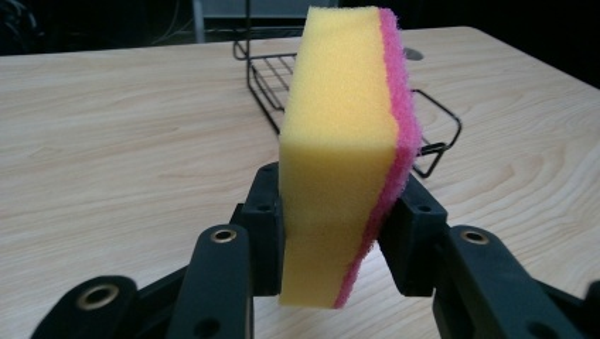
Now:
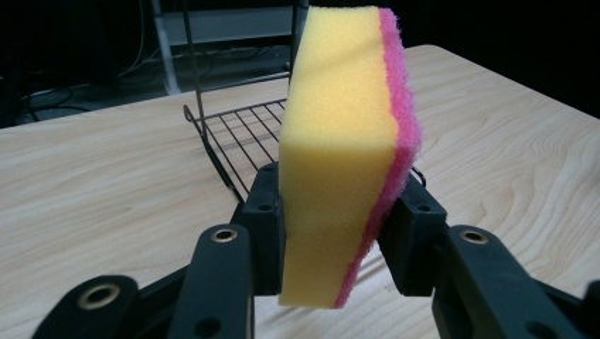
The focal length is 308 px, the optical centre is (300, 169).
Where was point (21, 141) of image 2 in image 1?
[80, 65]
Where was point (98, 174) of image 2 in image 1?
[148, 98]
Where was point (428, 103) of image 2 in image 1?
[462, 76]
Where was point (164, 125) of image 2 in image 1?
[209, 66]
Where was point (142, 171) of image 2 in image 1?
[188, 101]
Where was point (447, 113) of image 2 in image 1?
[482, 87]
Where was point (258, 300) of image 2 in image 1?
hidden
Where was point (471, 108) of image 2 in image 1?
[506, 85]
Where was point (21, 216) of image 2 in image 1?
[82, 123]
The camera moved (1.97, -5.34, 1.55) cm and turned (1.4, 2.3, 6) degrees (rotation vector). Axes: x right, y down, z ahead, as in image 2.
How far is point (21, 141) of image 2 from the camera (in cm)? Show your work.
In image 1: (80, 65)
Lens distortion: small
Without the rotation = (80, 65) rotated by (-1.4, -2.3, -6) degrees = (53, 95)
Parallax in y = 95 - 141 = -46 px
Pixels from centre = 95 - 169 = -74 px
Depth = (focal length * move down - pixels from centre * move ahead) / parallax = (308 * (-5.34) - (-74) * 1.55) / (-46) = (-1644.72 - (-114.7)) / (-46) = -1530.02 / (-46) = 33.3 cm
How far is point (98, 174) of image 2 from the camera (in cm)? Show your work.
In image 1: (148, 98)
Lens distortion: small
Without the rotation = (148, 98) rotated by (-1.4, -2.3, -6) degrees = (127, 122)
Parallax in y = 122 - 174 = -52 px
Pixels from centre = 122 - 169 = -47 px
Depth = (focal length * move down - pixels from centre * move ahead) / parallax = (308 * (-5.34) - (-47) * 1.55) / (-52) = (-1644.72 - (-72.85)) / (-52) = -1571.87 / (-52) = 30.2 cm
